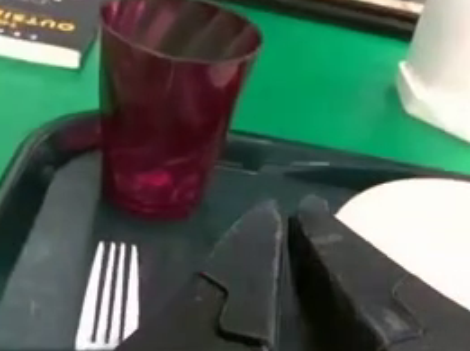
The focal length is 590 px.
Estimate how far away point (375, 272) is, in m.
0.075
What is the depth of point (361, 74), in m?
0.623
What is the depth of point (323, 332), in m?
0.079
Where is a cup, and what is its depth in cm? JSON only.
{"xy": [180, 44], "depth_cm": 35.8}
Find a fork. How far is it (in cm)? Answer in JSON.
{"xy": [108, 317], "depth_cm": 28.8}
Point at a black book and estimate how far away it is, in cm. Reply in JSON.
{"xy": [13, 8], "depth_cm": 52.9}
